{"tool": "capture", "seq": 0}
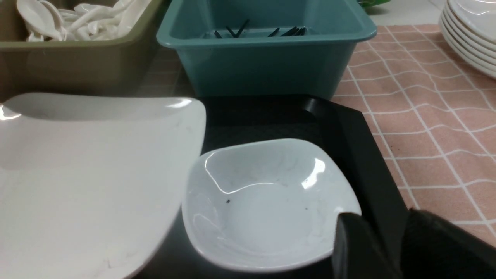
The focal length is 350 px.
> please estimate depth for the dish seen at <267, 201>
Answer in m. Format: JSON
{"answer_m": 0.306}
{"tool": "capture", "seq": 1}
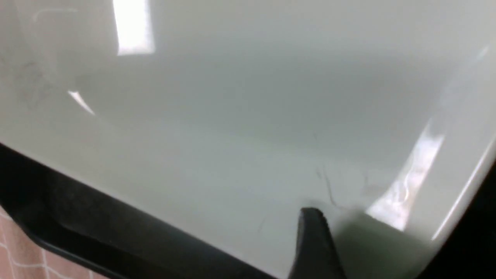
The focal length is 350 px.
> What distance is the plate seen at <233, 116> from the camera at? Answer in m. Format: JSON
{"answer_m": 0.149}
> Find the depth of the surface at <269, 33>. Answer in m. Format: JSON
{"answer_m": 0.130}
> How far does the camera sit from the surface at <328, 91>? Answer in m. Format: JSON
{"answer_m": 0.128}
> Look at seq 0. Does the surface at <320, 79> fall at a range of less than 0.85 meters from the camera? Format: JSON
{"answer": true}
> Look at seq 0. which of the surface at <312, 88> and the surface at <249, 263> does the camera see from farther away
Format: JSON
{"answer": "surface at <312, 88>"}
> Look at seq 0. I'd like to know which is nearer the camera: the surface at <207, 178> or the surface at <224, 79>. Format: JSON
{"answer": "surface at <207, 178>"}
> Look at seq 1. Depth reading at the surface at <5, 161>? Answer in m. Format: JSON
{"answer_m": 0.216}
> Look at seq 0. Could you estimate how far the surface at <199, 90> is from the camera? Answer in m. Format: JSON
{"answer_m": 0.418}
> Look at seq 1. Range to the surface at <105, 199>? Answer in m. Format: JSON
{"answer_m": 0.198}
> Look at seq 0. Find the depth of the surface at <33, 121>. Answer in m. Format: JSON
{"answer_m": 0.400}
